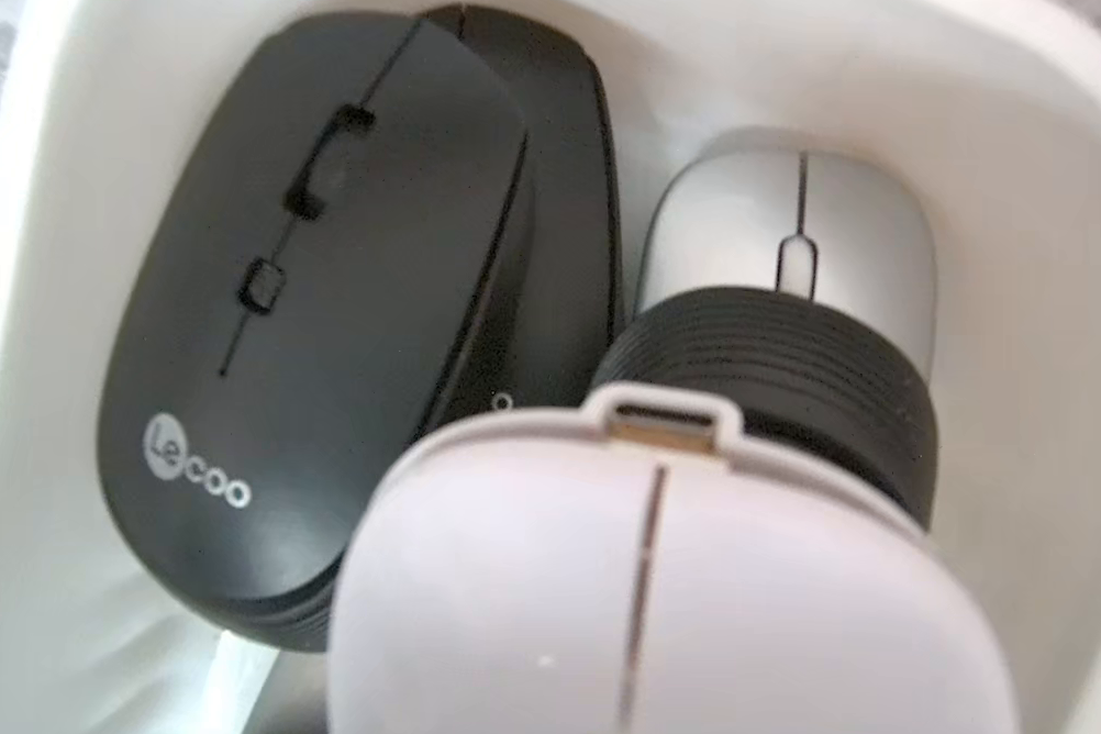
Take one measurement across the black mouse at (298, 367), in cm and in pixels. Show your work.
Physical size: about 8.7 cm
Endpoints: (185, 601), (457, 39)
Apparent size = sqrt((457 - 185)^2 + (601 - 39)^2) = 624 px
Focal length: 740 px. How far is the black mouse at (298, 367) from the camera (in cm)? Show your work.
Distance from the camera = focal length * physical size / apparent size = 740 * 8.7 / 624 = 10.3 cm
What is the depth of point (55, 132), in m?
0.094
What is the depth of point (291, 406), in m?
0.106
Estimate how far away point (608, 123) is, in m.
0.136
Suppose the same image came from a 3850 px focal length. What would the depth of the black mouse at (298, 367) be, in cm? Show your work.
Distance from the camera = focal length * physical size / apparent size = 3850 * 8.7 / 624 = 53.7 cm
